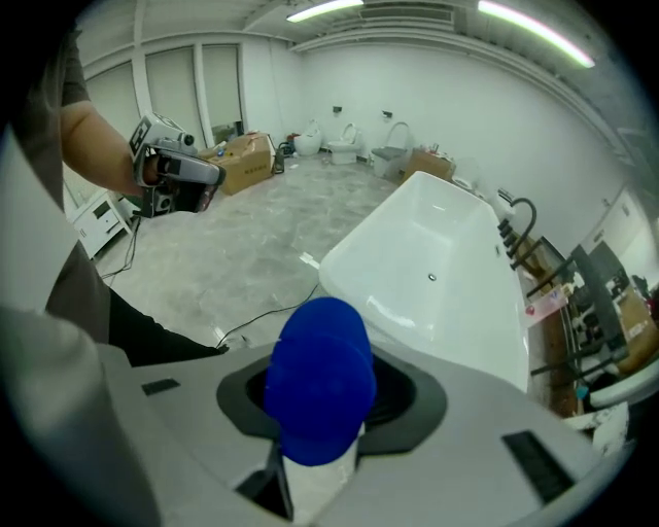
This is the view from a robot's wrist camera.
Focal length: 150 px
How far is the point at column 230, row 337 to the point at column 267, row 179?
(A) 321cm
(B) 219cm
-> B
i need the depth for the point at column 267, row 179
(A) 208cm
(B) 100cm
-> A
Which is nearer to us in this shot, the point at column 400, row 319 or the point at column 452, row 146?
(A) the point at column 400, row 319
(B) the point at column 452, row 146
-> A
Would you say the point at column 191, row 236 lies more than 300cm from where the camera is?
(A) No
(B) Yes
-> A
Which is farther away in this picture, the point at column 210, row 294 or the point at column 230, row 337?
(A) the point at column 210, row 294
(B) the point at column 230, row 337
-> A
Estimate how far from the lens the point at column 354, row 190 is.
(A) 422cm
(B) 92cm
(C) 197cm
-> C
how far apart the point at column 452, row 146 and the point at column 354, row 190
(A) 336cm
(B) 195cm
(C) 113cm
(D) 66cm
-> B
